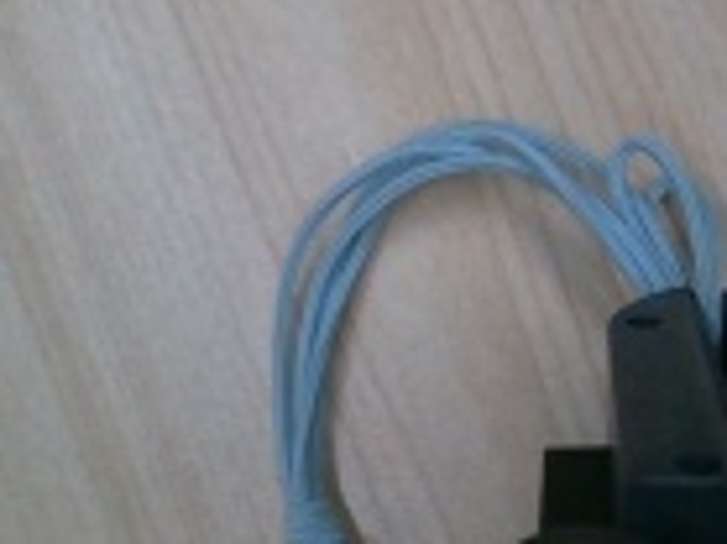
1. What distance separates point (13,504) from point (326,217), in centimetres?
The 3D distance between point (13,504) and point (326,217) comes to 4.5 cm.
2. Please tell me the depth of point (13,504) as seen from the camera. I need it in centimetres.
The camera depth at point (13,504) is 13.2 cm.
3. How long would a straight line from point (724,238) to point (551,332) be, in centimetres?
distance from point (724,238) to point (551,332) is roughly 2.1 cm
